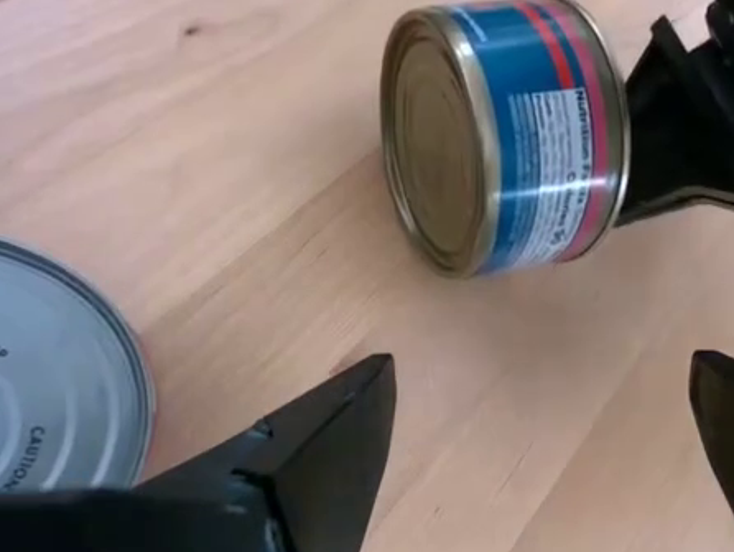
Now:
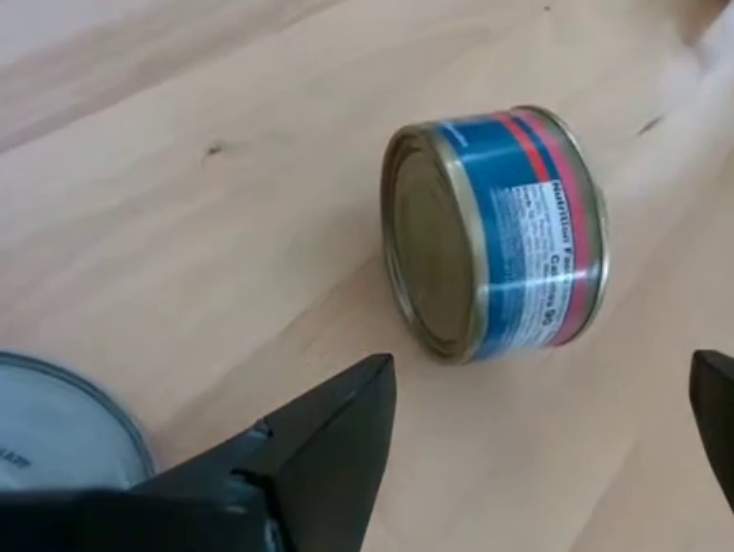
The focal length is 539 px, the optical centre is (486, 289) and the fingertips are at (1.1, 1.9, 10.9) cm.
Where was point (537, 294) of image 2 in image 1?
[549, 212]
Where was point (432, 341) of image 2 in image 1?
[432, 251]
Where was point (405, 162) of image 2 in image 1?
[410, 51]
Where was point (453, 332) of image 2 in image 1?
[456, 244]
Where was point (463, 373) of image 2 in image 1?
[465, 287]
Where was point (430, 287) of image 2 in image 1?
[432, 193]
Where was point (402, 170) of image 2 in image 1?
[406, 60]
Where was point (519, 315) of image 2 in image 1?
[528, 233]
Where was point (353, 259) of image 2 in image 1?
[349, 155]
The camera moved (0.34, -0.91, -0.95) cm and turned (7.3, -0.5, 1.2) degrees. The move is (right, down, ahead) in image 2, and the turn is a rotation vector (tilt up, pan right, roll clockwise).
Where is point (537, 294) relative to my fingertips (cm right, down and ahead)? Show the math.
Same point in image 1: (549, 212)
Lens distortion: small
Corrected for the turn = (549, 212) rotated by (-7.3, 0.5, -1.2) degrees = (552, 280)
Disparity in x = 552 − 537 = 15 px
Pixels from centre = 552 − 486 = 66 px
Depth = (focal length × move right − pixels from centre × move ahead) / disparity = (539 × 0.34 − 66 × (-0.95)) / 15 = (183.26 − (-62.7)) / 15 = 245.96 / 15 = 16.4 cm
Right of the camera = (x − centre x) × depth / focal length = (537 − 486) × 16.4 / 539 = 1.6 cm
Down from the camera = (y − centre y) × depth / focal length = (294 − 289) × 16.4 / 539 = 0.2 cm
Offset = (right, down, depth) − fingertips = (1.6, 0.2, 16.4) − (1.1, 1.9, 10.9) = (0.5, -1.7, 5.5) cm
Between the fingers? no
